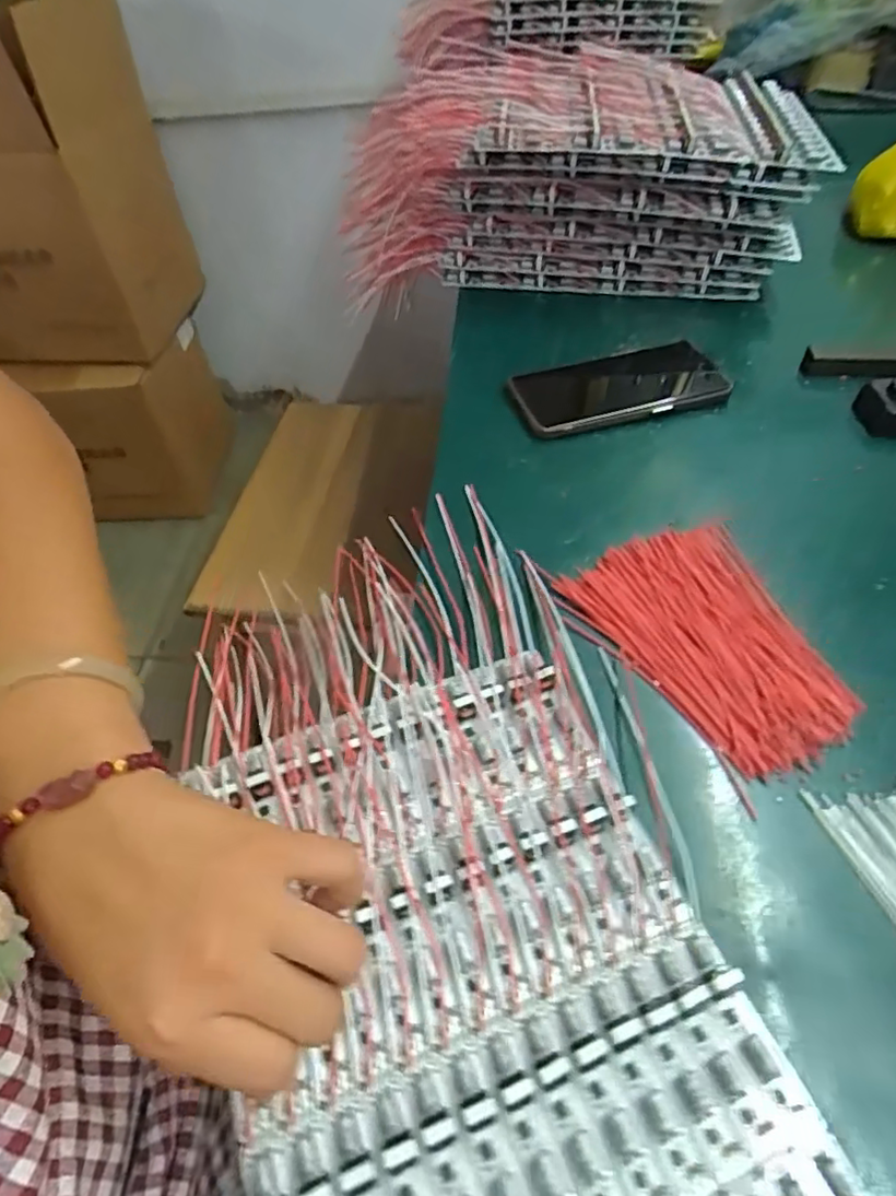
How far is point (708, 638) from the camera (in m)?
0.366
